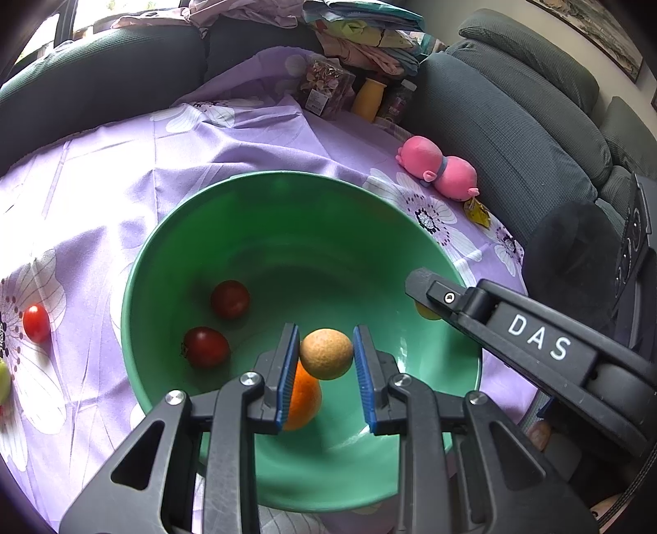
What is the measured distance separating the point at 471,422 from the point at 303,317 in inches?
5.97

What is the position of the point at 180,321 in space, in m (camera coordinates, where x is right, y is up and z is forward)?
(-0.096, -0.033, 0.139)

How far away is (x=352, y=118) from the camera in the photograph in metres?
0.530

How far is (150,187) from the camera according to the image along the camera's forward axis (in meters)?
0.206

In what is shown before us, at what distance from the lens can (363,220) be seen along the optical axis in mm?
197

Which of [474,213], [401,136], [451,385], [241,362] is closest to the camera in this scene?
[451,385]

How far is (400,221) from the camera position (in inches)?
7.34

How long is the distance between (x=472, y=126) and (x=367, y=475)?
694 millimetres

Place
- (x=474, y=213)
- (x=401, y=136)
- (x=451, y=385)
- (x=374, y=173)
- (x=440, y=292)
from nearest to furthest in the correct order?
1. (x=440, y=292)
2. (x=451, y=385)
3. (x=374, y=173)
4. (x=474, y=213)
5. (x=401, y=136)

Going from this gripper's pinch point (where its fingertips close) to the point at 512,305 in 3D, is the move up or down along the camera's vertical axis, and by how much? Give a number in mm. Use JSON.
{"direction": "up", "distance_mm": 24}

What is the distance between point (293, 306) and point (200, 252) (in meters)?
0.082

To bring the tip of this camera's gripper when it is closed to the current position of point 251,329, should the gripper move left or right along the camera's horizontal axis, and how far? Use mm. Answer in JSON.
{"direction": "left", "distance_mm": 57}

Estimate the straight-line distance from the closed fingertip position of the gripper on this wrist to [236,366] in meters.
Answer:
0.075

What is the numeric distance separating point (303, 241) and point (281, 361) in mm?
134

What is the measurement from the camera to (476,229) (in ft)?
1.459

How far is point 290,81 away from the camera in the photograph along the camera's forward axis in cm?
43.4

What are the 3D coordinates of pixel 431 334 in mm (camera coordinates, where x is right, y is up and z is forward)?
(75, -48, 170)

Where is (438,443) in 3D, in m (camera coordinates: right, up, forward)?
(0.028, -0.045, 0.049)

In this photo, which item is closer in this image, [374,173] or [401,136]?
[374,173]

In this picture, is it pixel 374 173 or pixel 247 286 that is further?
pixel 374 173

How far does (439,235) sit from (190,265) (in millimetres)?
335

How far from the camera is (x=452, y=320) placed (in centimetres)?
10.0

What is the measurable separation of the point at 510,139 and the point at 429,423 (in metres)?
0.682

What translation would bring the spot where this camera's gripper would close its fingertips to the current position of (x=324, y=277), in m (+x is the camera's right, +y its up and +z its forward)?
(-0.005, 0.027, 0.086)

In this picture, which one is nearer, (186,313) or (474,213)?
(186,313)

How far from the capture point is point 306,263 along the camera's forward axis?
0.214 meters

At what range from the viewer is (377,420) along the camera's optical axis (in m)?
0.066
